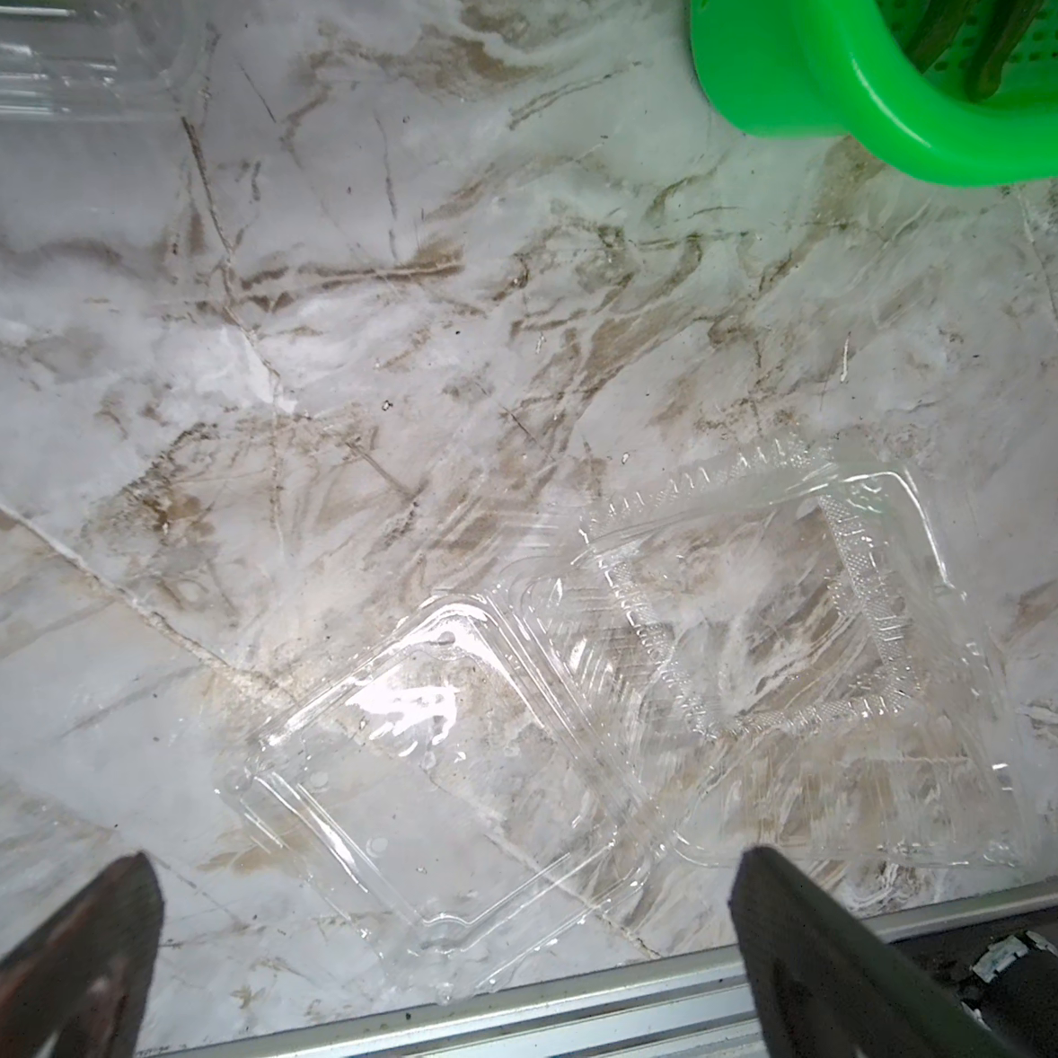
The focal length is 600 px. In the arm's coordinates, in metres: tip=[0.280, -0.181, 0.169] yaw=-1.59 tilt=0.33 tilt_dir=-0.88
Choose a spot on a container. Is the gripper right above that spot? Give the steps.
Container: at (85, 49)
Where the gripper would land: (351, 572)
Gap right in the image ≈ -0.072 m
Gap up in the image ≈ 0.161 m
Image right, in the arm's axes = (cos(yaw), sin(yaw)) = (cos(-1.59), sin(-1.59)) = (-0.019, -1.000)
Image up, in the arm's axes = (-sin(yaw), cos(yaw)) = (1.000, -0.019)
Move = gap right * image right + gap up * image up = -0.072 * (-0.019, -1.000) + 0.161 * (1.000, -0.019) = (0.162, 0.069) m
New position = tip + move = (0.280, -0.181) + (0.162, 0.069) = (0.442, -0.112) m
Length of the move = sqrt(0.162^2 + 0.069^2) = 0.176 m
Lined up (within 0.02 m)? 0.176 >= 0.02, so no
